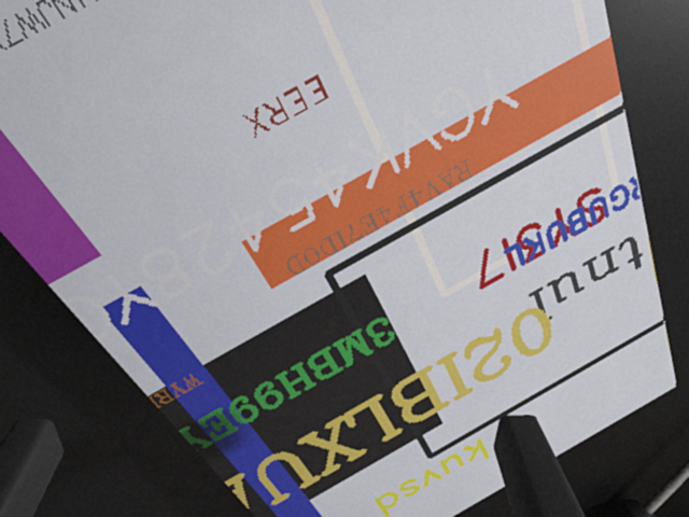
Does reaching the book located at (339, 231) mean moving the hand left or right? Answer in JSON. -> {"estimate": "right"}
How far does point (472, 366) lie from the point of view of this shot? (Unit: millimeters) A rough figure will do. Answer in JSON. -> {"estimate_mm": 152}
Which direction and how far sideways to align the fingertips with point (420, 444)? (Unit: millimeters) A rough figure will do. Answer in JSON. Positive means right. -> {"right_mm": 34}
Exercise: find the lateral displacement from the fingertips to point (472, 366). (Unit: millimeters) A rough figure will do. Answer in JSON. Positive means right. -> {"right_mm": 47}
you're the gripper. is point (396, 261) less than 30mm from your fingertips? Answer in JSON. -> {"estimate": false}
